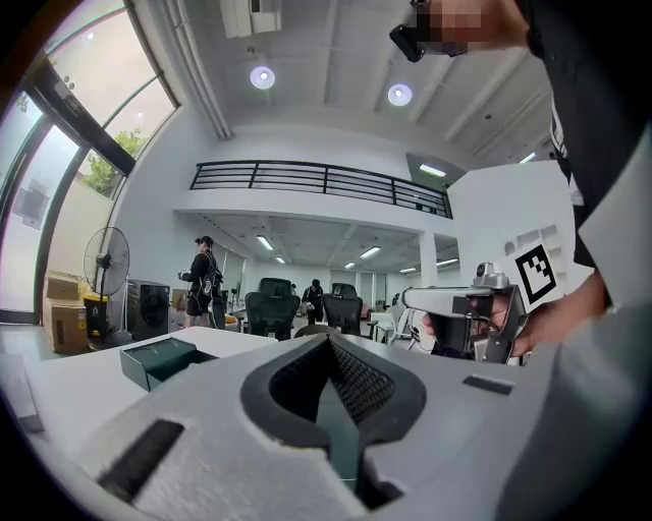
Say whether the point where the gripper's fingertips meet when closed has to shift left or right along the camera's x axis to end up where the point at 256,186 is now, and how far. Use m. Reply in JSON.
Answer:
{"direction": "left", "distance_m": 1.516}

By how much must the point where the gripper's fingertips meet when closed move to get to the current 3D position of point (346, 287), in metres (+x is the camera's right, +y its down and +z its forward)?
(0.226, 0.288, 1.649)

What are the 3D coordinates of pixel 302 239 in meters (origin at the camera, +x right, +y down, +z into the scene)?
(-0.775, -0.586, 4.761)

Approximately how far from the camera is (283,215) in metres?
2.79

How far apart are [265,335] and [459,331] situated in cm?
150.4

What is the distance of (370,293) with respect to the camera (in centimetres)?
635.6

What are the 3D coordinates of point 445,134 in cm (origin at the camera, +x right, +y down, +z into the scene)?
(356.6, -371.6, 315.1)

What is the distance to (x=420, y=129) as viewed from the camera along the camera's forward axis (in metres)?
3.20

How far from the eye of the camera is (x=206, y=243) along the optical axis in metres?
1.83

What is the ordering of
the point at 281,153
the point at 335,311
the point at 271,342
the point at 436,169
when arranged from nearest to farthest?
the point at 271,342 → the point at 335,311 → the point at 281,153 → the point at 436,169

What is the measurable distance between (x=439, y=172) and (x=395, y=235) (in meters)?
3.83

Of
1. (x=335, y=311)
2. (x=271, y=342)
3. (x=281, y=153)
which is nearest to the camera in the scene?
(x=271, y=342)

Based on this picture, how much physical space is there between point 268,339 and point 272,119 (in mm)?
4848

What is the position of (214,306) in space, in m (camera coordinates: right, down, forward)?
(-1.417, 0.616, 1.642)

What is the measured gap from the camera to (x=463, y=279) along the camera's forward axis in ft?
9.01

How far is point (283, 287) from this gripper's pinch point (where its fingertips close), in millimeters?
1380

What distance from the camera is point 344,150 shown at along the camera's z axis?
341.6cm

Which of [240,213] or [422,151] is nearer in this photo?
[240,213]

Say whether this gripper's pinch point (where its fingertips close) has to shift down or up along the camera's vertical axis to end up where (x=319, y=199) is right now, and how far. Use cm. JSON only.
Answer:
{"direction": "up", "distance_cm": 114.5}

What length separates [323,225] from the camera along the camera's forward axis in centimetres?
357.3

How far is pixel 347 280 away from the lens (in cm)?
654.4

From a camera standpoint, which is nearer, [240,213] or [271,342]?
[271,342]

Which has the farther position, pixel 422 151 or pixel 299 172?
pixel 422 151

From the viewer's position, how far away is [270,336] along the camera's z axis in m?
1.30

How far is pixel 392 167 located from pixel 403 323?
3.75 m

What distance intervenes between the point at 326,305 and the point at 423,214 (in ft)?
9.34

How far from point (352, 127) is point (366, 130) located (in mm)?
373
